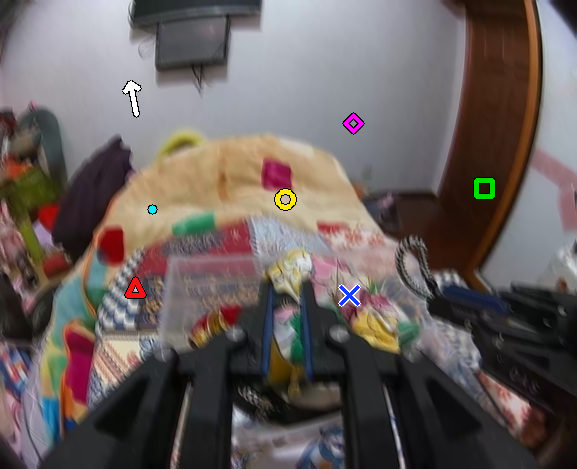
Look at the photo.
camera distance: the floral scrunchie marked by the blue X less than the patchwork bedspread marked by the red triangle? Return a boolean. True
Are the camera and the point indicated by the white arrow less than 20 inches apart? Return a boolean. False
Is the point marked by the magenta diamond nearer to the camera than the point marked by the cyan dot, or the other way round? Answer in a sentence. That's the point marked by the cyan dot.
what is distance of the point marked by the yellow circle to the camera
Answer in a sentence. It's about 22.2 inches away.
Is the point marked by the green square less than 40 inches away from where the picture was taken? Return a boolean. False
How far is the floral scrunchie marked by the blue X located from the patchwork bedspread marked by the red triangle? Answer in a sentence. It comes to 10.4 inches.
